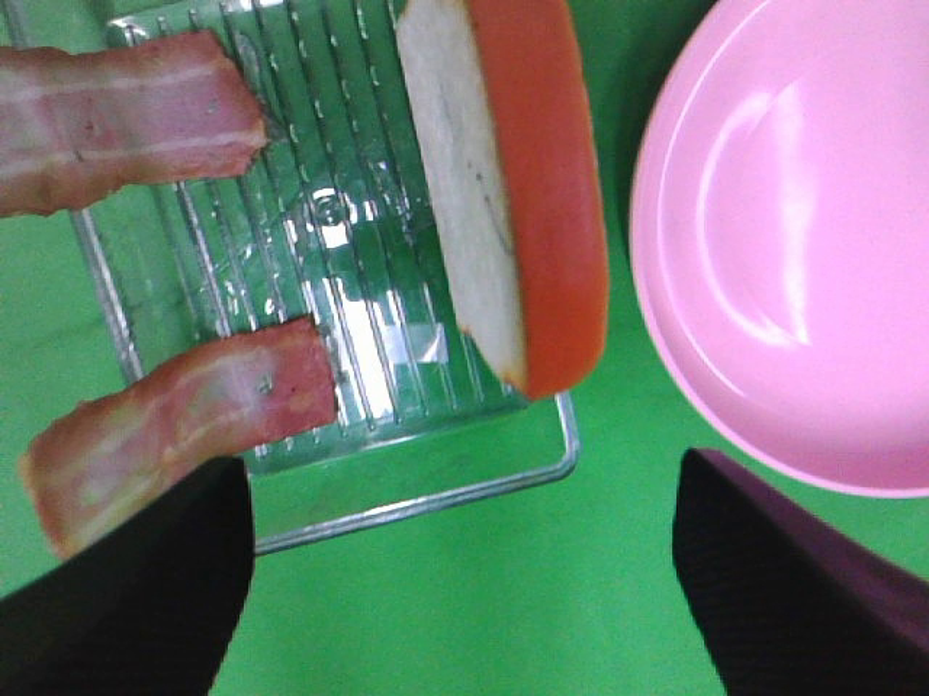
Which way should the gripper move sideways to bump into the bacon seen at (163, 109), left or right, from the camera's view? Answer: left
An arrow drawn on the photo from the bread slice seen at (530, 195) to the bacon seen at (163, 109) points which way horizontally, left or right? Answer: left
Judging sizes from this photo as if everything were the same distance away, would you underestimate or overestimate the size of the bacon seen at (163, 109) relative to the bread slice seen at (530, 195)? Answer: underestimate
